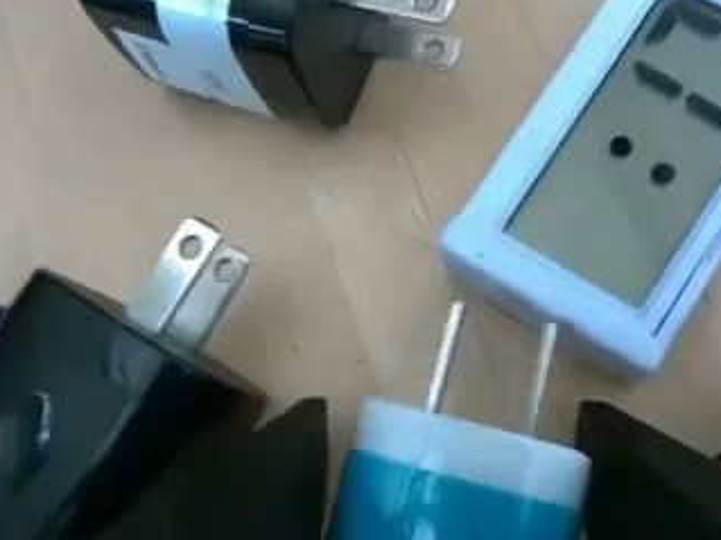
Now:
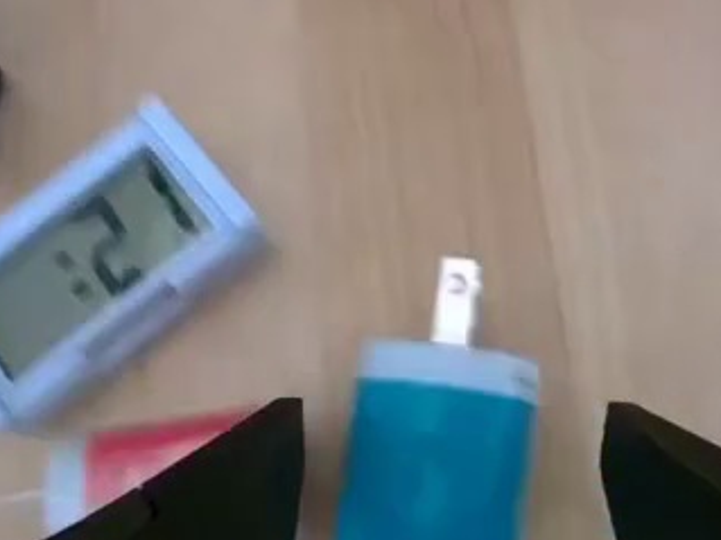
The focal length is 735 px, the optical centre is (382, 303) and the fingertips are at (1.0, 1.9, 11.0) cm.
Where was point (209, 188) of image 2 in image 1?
out of view
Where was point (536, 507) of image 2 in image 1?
out of view
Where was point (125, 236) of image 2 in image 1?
[687, 97]
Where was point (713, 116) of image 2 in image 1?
out of view
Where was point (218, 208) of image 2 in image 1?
out of view
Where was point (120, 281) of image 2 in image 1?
out of view
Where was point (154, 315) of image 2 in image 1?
out of view
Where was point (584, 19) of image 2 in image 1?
out of view
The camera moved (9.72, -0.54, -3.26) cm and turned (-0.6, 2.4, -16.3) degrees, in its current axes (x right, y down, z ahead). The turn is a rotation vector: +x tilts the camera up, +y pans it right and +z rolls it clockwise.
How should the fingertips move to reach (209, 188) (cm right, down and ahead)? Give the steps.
Match in image 1: out of view, so can't triangulate
Depth by eye ~ 14.0 cm
Right of the camera = (x - centre x) * depth / focal length = (209 - 382) * 14.0 / 735 = -3.3 cm
Down from the camera = (y - centre y) * depth / focal length = (188 - 303) * 14.0 / 735 = -2.2 cm
Offset = (right, down, depth) - fingertips = (-3.3, -2.2, 14.0) - (1.0, 1.9, 11.0) = (-4.3, -4.1, 3.0) cm
Is that point where the fingertips would close? no
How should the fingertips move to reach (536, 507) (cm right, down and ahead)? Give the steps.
Match in image 1: out of view, so can't triangulate
Depth by eye ~ 13.5 cm
Right of the camera = (x - centre x) * depth / focal length = (536 - 382) * 13.5 / 735 = 2.8 cm
Down from the camera = (y - centre y) * depth / focal length = (507 - 303) * 13.5 / 735 = 3.7 cm
Offset = (right, down, depth) - fingertips = (2.8, 3.7, 13.5) - (1.0, 1.9, 11.0) = (1.8, 1.8, 2.5) cm
Is that point where the fingertips would close? no
